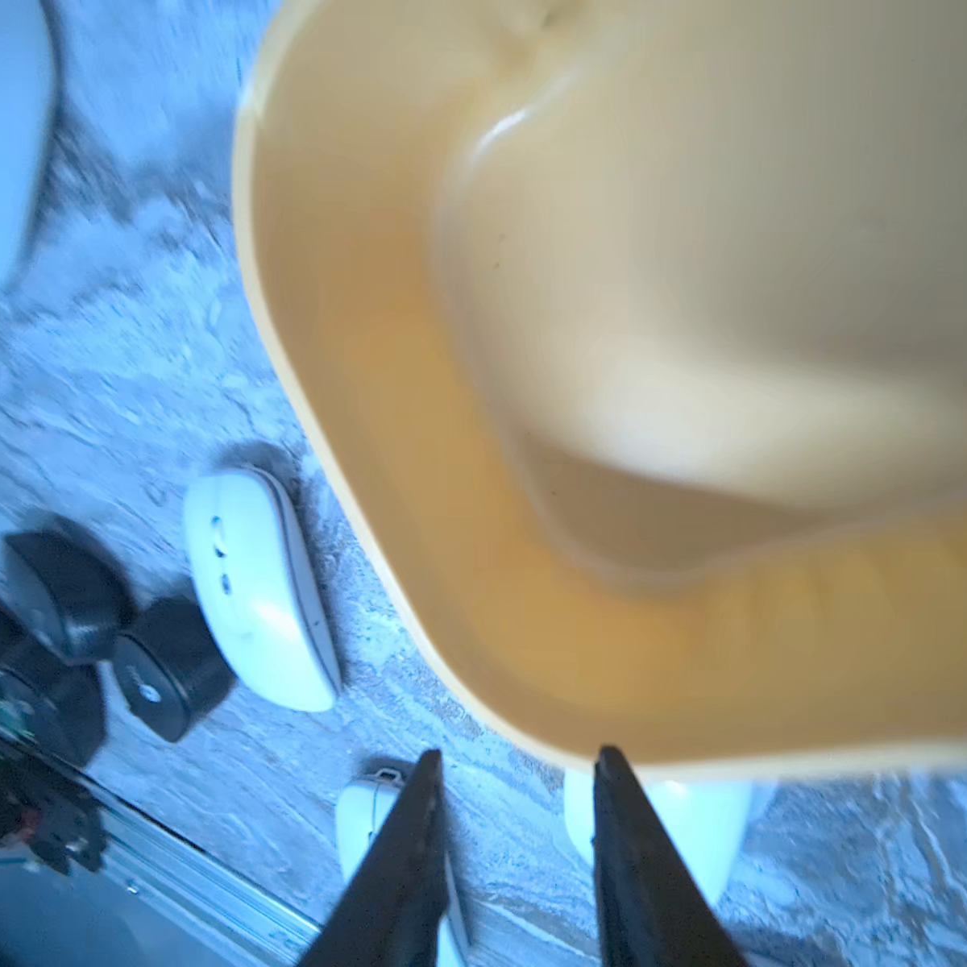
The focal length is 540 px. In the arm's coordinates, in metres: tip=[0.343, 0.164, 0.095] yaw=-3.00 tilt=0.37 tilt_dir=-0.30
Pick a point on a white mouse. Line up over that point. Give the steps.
White mouse: at (257, 592)
Going straight down, the gripper lands at: (623, 555)
Offset right in the picture ~ -0.146 m
Offset up in the picture ~ -0.034 m
Picture right, in the arm's axes = (cos(yaw), sin(yaw)) = (cos(-3.00), sin(-3.00)) = (-0.990, -0.141)
Picture up, in the arm's axes = (-sin(yaw), cos(yaw)) = (0.141, -0.990)
Move = offset right * picture right + offset up * picture up = -0.146 * (-0.990, -0.141) + (-0.034) * (0.141, -0.990) = (0.140, 0.054) m
New position = tip + move = (0.343, 0.164) + (0.140, 0.054) = (0.483, 0.218) m
Distance to move = sqrt(0.140**2 + 0.054**2) = 0.150 m
Lined up before the move (within 0.02 m)? 0.150 >= 0.02, so no
